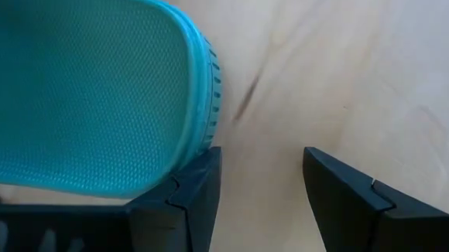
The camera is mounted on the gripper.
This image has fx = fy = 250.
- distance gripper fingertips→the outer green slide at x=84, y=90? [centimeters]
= 7.7
